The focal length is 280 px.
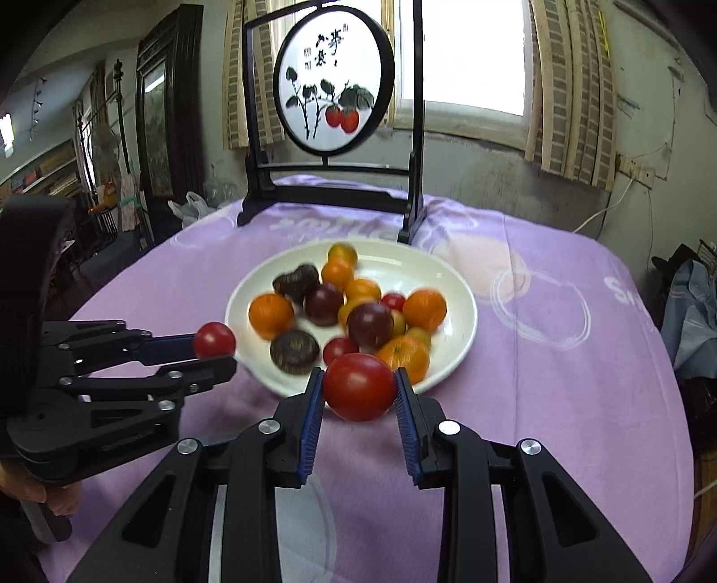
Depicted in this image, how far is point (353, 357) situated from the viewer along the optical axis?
4.55 inches

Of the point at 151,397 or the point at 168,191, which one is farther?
the point at 168,191

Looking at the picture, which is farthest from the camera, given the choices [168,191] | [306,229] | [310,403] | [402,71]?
[168,191]

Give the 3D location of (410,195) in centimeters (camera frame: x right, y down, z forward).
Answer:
(8.1, -17.6, 41.4)

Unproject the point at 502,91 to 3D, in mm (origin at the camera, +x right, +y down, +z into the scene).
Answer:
(531, -800, 695)

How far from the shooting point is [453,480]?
0.055 metres

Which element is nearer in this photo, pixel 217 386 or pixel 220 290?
pixel 217 386

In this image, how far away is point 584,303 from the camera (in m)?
0.285

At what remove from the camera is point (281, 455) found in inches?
2.68

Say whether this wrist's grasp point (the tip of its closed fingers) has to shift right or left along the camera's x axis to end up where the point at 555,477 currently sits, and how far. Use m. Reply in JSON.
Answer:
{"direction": "right", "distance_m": 0.050}

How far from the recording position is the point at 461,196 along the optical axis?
0.966 metres

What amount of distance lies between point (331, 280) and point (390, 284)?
7.3cm

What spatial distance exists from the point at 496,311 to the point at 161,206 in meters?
1.855

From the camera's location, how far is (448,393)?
22.3 cm

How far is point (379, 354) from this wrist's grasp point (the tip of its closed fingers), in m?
0.086

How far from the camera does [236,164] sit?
1.255 meters

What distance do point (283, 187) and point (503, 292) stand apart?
46.3cm

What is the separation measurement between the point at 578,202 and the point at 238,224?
3.669 ft

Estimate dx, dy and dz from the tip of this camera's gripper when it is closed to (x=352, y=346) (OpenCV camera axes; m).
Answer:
(-0.007, -0.003, 0.095)

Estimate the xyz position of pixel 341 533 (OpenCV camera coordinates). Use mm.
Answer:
(-12, 151, 136)

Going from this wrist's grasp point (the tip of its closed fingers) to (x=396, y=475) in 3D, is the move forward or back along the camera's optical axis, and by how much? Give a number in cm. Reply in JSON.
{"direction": "forward", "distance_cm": 4.1}

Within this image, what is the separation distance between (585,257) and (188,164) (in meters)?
1.757

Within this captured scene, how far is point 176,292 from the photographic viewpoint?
0.339 m

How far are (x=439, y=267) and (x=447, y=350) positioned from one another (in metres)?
0.123

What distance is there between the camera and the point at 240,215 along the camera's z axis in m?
0.519

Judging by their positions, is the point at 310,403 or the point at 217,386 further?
the point at 217,386

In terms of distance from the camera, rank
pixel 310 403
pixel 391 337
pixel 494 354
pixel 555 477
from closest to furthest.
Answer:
pixel 555 477 < pixel 310 403 < pixel 391 337 < pixel 494 354
